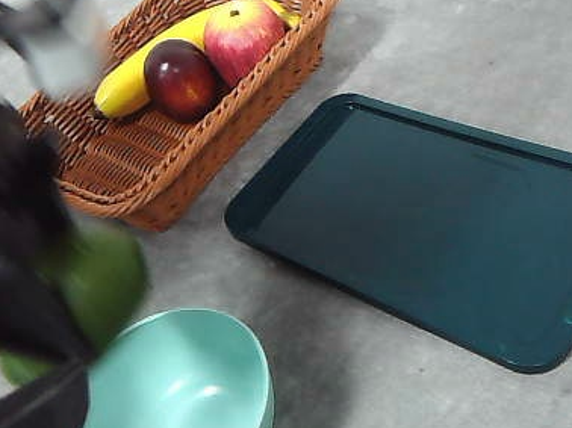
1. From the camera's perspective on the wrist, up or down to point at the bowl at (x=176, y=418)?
I'd say down.
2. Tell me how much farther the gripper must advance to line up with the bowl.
Roughly 235 millimeters ahead of the tips.
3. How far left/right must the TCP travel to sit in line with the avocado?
It's 103 millimeters left.
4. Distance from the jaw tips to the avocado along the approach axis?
Looks like 159 millimeters.
